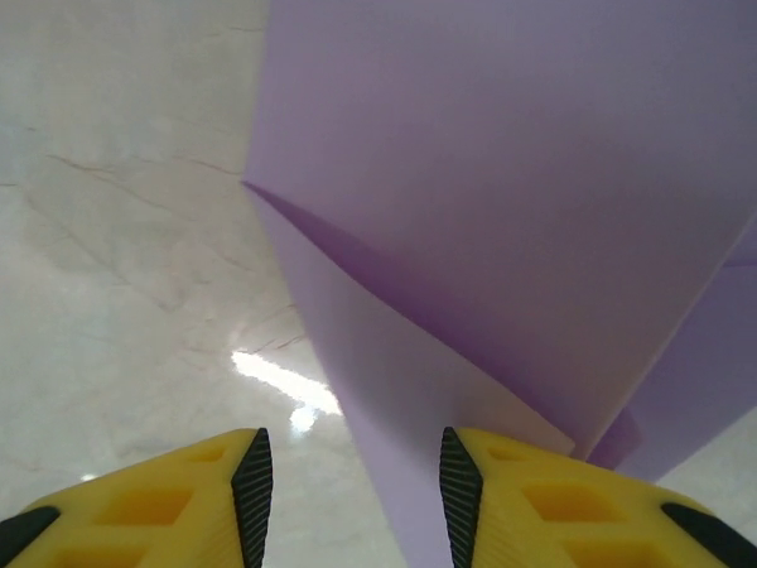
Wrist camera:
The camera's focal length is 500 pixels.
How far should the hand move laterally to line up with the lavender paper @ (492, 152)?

Right 2.9 centimeters

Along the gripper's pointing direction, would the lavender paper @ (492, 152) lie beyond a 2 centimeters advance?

Yes

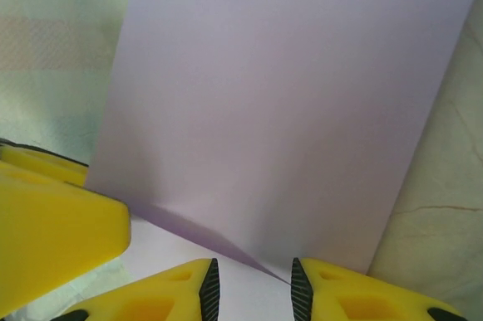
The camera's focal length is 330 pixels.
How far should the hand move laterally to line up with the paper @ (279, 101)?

Right 0.6 centimeters

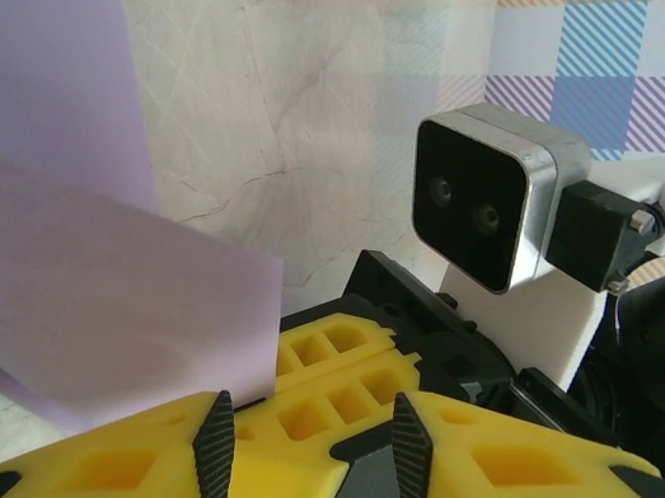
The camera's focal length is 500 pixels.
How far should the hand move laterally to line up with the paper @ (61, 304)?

Left 5.2 centimeters

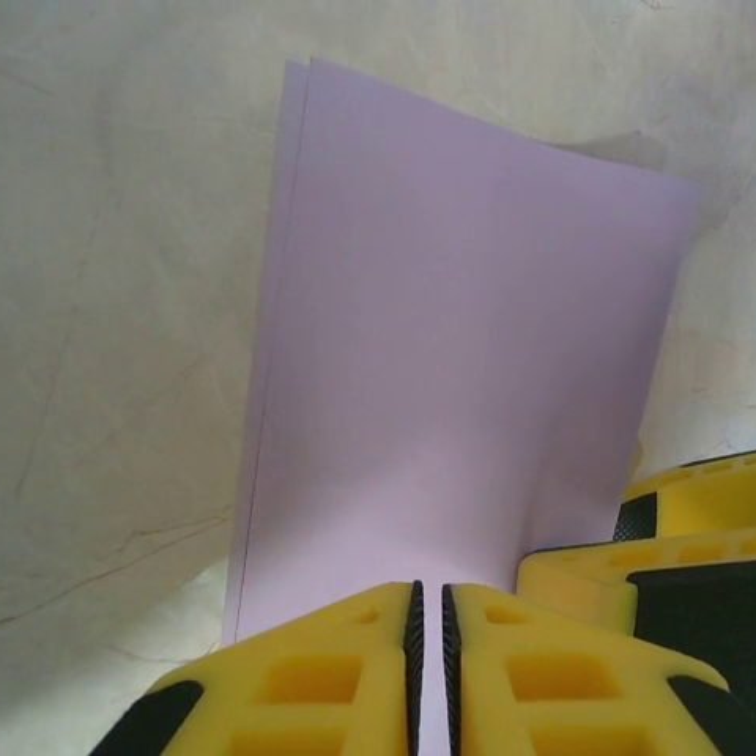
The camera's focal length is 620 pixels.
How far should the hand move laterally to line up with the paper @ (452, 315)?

Right 0.4 centimeters

